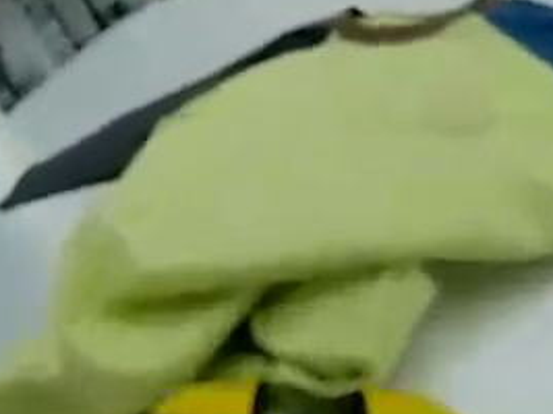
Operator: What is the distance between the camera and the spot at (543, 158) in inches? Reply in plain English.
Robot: Somewhere near 5.3 in.
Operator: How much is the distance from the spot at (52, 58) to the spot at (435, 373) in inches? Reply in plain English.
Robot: Approximately 240.8 in.
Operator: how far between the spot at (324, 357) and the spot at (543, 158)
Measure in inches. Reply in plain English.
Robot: About 4.1 in.
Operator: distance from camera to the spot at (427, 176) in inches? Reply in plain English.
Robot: The depth is 5.9 in.
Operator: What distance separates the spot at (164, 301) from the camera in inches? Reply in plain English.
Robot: 5.2 in, roughly.
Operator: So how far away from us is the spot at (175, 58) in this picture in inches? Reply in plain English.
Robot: Close to 22.5 in.
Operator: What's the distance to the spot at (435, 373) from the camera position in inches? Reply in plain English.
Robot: 4.7 in, roughly.
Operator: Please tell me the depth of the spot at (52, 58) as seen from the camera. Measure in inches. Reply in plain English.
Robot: That's 198.0 in.
